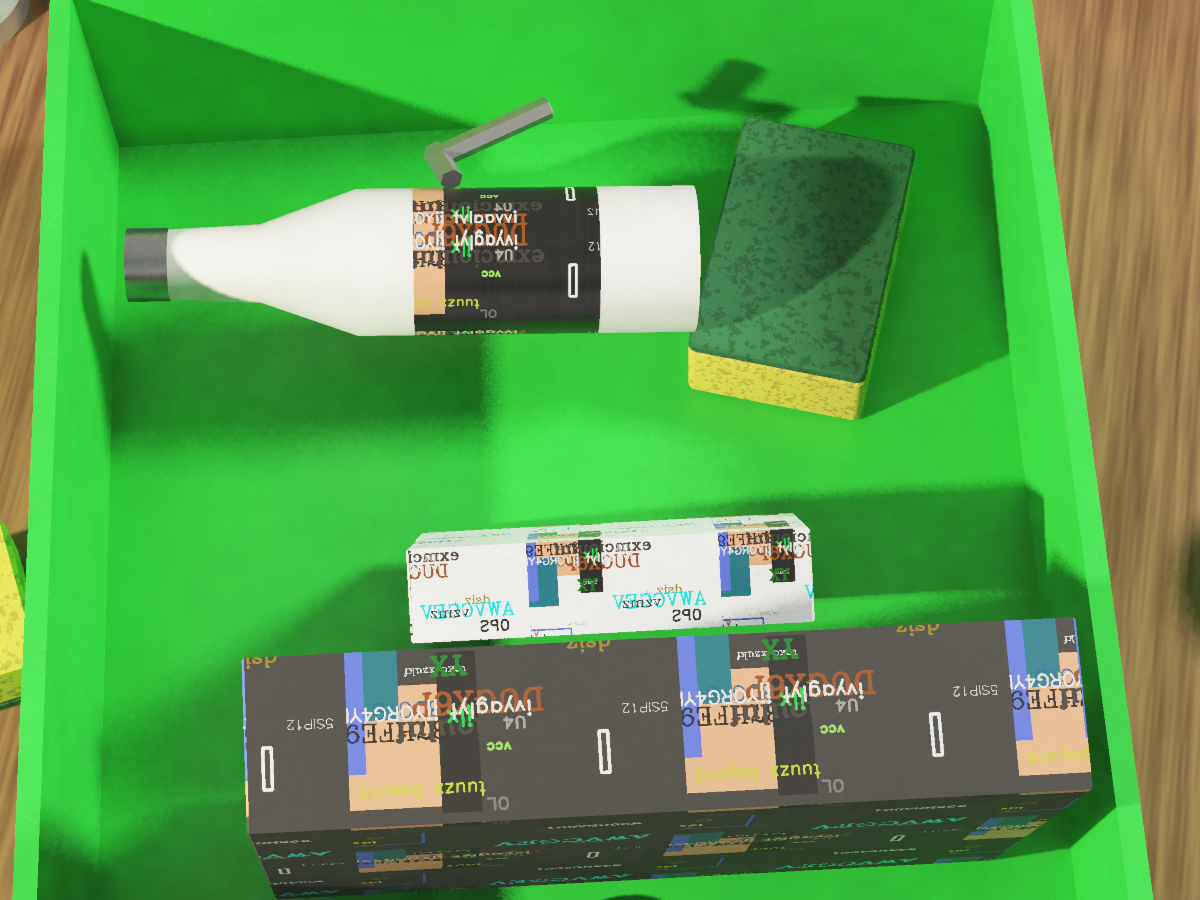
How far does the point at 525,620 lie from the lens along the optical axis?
3.744 feet

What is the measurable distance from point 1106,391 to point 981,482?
0.071 m

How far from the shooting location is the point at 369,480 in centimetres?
126.2

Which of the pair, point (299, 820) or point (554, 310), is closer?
point (299, 820)

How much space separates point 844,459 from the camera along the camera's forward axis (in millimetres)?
1260

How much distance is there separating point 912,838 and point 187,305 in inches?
16.16

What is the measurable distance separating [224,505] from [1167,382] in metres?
0.402

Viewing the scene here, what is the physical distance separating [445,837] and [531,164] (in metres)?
0.403

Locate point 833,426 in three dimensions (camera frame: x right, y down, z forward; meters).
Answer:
(0.098, -0.010, 1.267)

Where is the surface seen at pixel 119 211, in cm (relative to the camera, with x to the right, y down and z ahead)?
(-21.1, -10.5, 132.4)

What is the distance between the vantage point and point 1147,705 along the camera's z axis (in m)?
1.211

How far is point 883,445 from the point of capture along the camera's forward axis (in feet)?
4.143

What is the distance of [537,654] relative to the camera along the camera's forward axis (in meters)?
1.005

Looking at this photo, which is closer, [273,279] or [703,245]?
[273,279]

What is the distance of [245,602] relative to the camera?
123.8 cm

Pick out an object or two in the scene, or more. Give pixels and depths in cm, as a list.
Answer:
- box (610,578): 114.1 cm

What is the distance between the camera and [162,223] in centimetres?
132.1
